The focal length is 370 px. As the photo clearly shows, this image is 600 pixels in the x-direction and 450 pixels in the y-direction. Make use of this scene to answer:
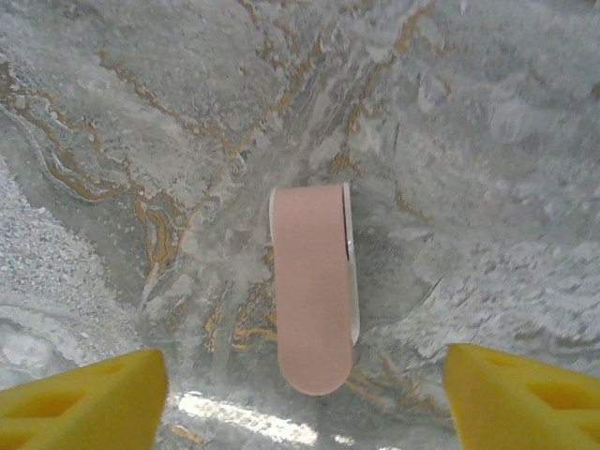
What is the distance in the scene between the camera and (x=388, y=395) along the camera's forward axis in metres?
0.144

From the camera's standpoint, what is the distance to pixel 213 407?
0.154 metres

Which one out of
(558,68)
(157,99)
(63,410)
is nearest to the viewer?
(63,410)

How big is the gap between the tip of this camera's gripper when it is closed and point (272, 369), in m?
0.062

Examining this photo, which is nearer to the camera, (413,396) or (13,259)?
(413,396)

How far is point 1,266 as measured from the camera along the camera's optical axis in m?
0.165

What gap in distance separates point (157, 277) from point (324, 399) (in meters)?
0.085

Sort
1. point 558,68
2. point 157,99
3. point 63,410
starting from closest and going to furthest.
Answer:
point 63,410, point 558,68, point 157,99

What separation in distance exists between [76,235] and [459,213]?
16.0 cm

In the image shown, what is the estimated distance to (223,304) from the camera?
151mm

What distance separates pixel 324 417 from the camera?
148 millimetres

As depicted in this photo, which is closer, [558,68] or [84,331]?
[558,68]

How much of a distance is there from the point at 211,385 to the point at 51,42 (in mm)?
162

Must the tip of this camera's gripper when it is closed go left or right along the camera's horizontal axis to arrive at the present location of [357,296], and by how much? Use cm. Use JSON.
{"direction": "right", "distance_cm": 2.0}

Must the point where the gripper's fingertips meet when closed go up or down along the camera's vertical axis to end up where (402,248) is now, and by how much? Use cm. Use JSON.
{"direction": "up", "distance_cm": 2.6}

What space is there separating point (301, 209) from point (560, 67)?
0.353ft

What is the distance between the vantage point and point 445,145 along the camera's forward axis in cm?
13.7

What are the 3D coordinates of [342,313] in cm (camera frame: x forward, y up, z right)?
(10.7, -2.6, 1.2)

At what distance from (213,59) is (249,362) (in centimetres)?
12.4

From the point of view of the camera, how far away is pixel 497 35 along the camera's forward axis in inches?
5.21

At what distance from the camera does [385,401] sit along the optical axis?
14.4cm

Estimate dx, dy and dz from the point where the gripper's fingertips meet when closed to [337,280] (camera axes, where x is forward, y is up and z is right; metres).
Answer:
(0.015, 0.019, 0.009)

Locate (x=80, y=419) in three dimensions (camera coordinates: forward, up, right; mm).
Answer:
(61, -32, -37)

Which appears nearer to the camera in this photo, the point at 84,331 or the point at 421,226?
the point at 421,226

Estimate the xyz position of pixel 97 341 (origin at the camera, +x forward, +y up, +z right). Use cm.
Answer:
(16.0, -5.1, -9.0)

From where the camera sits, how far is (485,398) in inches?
2.76
